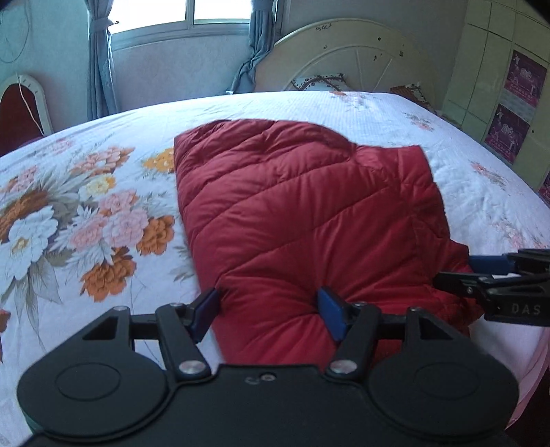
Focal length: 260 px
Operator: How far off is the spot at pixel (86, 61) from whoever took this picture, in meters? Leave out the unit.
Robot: 0.857
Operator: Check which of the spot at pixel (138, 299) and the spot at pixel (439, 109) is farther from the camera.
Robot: spot at pixel (439, 109)
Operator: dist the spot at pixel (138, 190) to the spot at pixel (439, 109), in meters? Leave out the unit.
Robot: 2.837
